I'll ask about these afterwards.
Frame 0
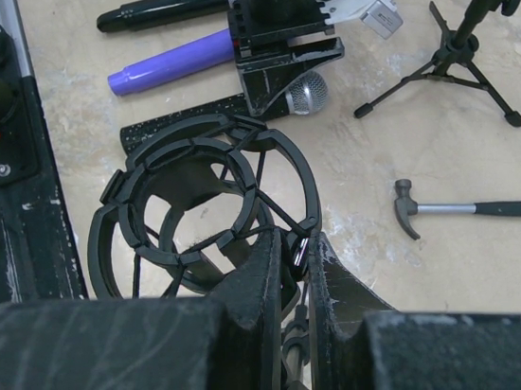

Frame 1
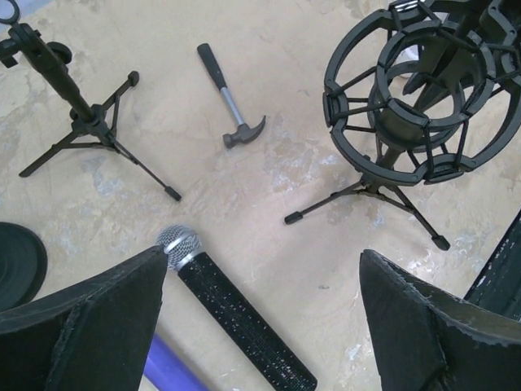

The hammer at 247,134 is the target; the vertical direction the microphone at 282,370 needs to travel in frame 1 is up.
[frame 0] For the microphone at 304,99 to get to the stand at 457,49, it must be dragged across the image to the right.
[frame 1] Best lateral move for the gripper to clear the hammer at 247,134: right.
